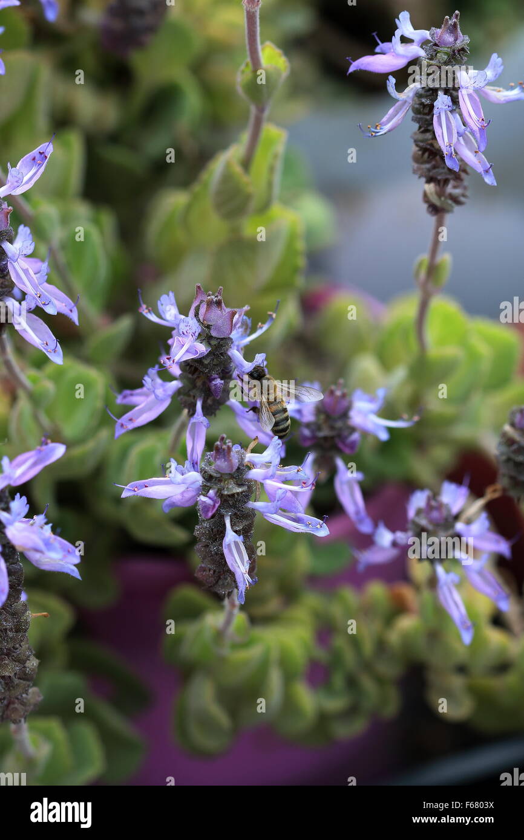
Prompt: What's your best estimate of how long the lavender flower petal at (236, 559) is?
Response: 15 millimetres.

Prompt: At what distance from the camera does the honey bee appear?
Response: 249 millimetres.

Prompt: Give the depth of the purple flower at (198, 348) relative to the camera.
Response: 225 millimetres.

